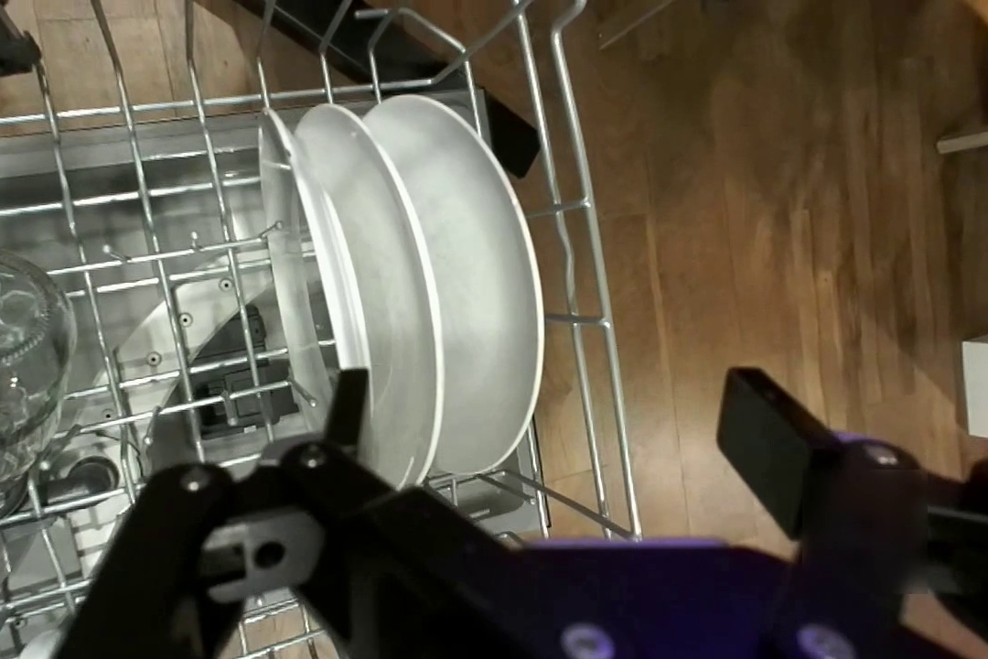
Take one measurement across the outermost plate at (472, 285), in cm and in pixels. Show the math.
True span ≈ 17.1 cm
Edge pixels: (433, 99), (502, 463)
Span in pixels = sqrt((502 - 433)^2 + (463 - 99)^2) = 370 px
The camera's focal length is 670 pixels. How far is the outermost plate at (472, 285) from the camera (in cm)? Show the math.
Distance from the camera = focal length * true span / span in pixels = 670 * 17.1 / 370 = 31.0 cm
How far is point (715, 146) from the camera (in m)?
1.208
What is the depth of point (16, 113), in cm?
88.3
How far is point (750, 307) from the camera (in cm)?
125.4
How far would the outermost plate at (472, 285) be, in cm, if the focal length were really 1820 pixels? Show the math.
Distance from the camera = focal length * true span / span in pixels = 1820 * 17.1 / 370 = 84.1 cm
